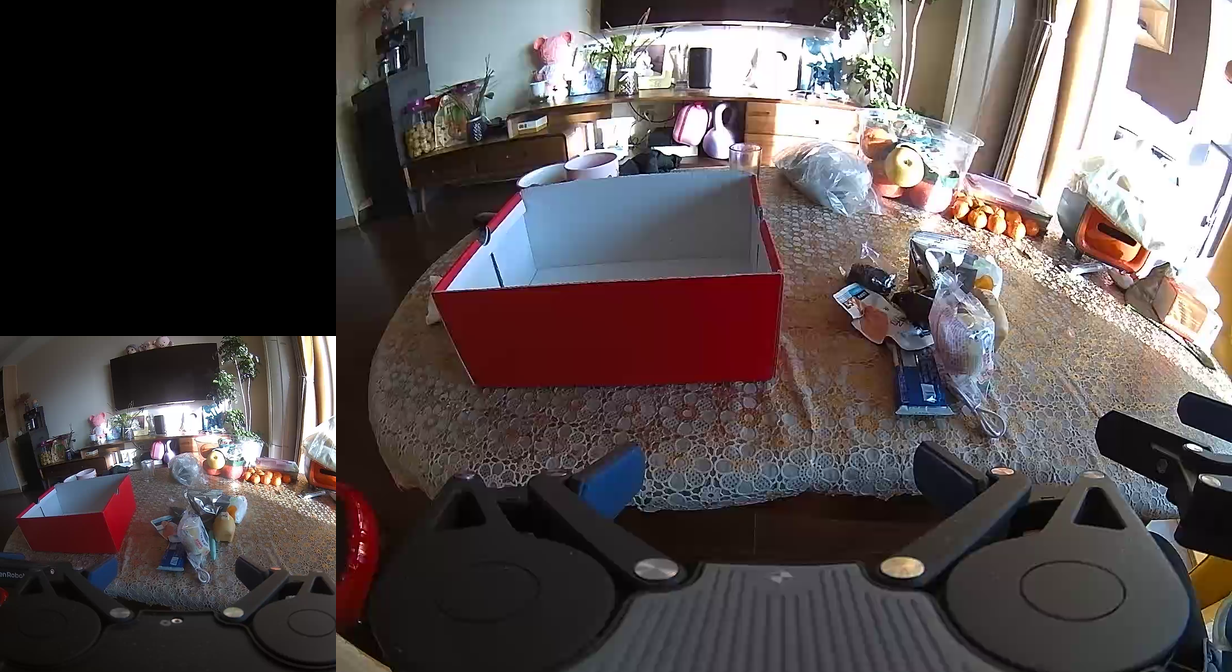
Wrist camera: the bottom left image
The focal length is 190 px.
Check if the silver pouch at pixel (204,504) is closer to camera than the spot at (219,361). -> Yep.
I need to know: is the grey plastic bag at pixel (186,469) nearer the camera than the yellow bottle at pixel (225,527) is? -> Nope.
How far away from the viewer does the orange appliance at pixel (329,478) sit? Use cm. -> 50.4 cm.
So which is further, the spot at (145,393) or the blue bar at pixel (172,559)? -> The spot at (145,393).
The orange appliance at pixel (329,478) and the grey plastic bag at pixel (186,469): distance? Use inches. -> 21.1 in.
